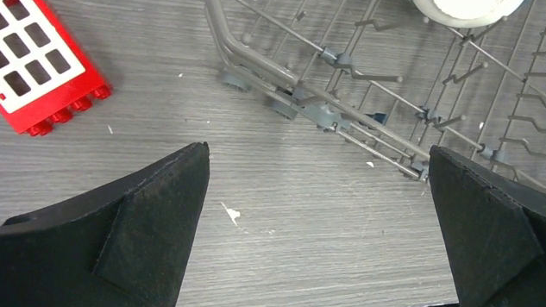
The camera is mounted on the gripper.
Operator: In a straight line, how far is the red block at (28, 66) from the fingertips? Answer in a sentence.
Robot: The red block at (28, 66) is located 23.0 centimetres from the end effector's fingertips.
